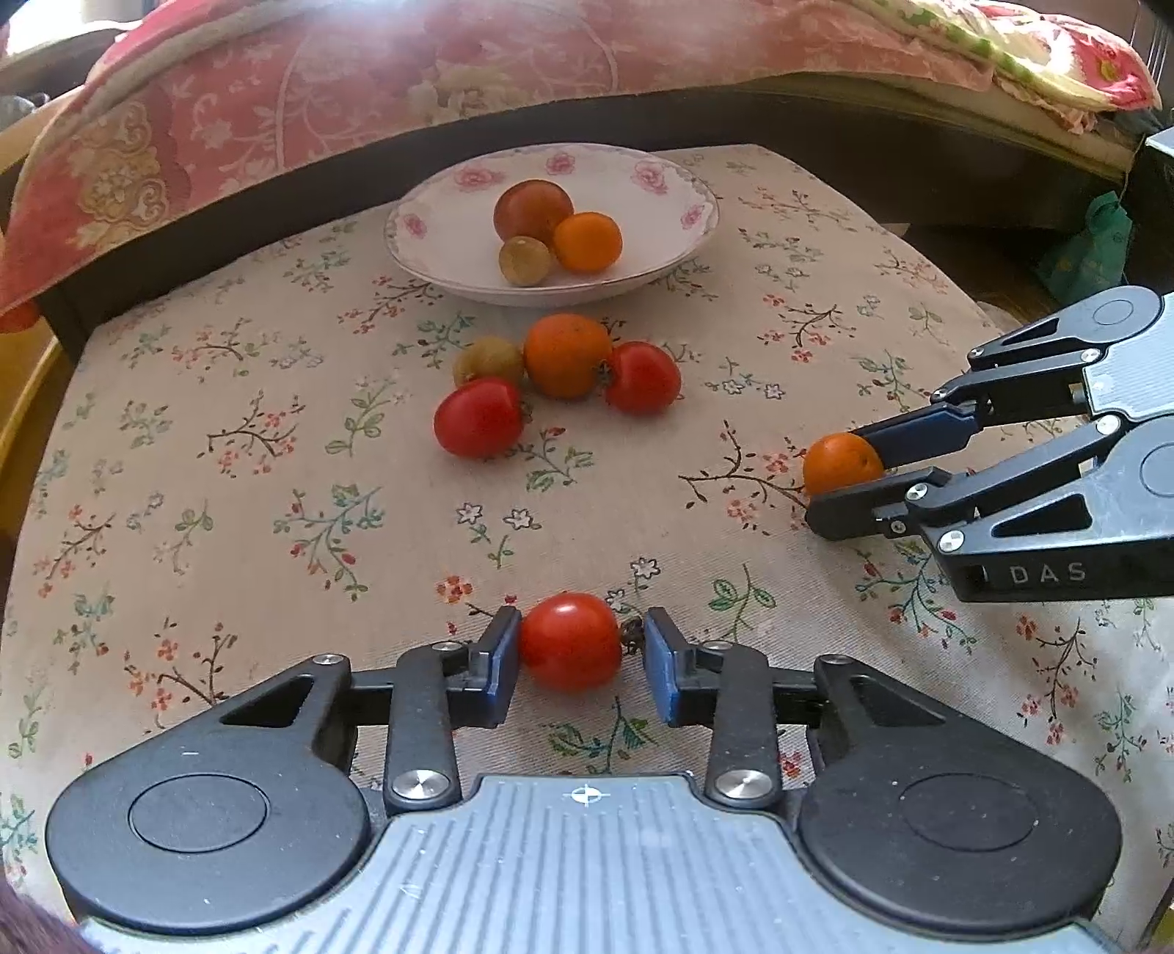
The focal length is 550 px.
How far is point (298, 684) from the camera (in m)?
0.084
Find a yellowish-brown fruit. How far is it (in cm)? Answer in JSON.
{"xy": [491, 356], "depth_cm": 20.9}
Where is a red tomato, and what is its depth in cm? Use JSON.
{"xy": [569, 643], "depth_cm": 13.8}
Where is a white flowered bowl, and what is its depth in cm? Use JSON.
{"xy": [442, 236], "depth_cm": 28.5}
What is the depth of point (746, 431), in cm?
21.5
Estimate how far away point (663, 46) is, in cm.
31.1
